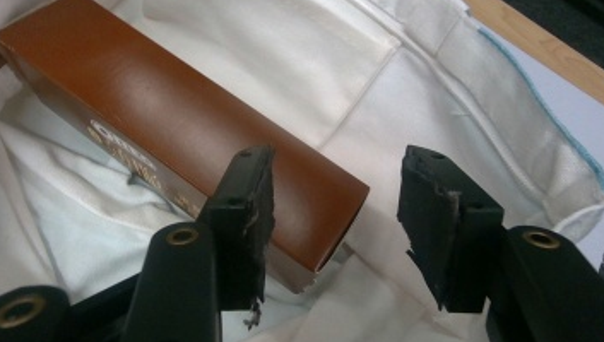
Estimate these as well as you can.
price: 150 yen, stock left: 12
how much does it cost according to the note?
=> 150 yen
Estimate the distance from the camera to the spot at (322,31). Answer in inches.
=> Approx. 8.6 inches
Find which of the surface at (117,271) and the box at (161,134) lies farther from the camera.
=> The surface at (117,271)
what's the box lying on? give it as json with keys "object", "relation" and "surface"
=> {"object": "box", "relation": "on", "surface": "white fabric"}
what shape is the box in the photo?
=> a long rectangular box
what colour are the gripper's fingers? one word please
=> black
